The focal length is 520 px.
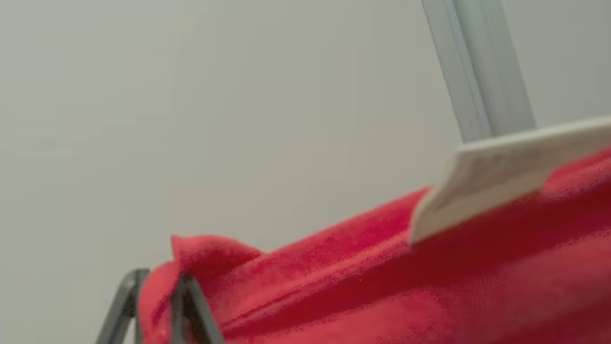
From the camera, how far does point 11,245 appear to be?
369 millimetres

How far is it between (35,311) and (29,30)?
227 mm

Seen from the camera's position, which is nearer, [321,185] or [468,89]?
[321,185]

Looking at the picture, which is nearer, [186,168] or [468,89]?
[186,168]

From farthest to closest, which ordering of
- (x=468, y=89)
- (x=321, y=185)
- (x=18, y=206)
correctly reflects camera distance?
(x=468, y=89), (x=321, y=185), (x=18, y=206)

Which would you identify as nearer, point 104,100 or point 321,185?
point 104,100

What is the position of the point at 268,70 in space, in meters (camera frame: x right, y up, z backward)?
(-0.030, 0.082, -0.438)

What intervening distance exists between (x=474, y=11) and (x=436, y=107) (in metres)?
0.09

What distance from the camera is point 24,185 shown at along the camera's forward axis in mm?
375

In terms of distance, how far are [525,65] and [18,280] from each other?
46.7 centimetres

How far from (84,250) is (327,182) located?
0.20 m

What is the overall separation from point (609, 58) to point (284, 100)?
11.47 inches

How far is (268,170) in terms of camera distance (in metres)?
0.43

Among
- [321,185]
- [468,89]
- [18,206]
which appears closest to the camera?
[18,206]

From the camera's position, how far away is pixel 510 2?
52.3 centimetres

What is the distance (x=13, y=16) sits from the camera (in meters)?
0.39

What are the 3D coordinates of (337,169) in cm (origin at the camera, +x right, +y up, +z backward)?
(2.5, 0.1, -45.4)

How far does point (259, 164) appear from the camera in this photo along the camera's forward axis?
1.409 feet

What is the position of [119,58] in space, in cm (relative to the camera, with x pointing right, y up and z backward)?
(-14.5, 9.1, -40.1)

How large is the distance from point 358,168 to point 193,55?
0.538 feet

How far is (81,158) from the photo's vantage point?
0.39 meters

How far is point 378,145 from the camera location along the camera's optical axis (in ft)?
1.55

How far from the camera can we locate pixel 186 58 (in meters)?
0.41
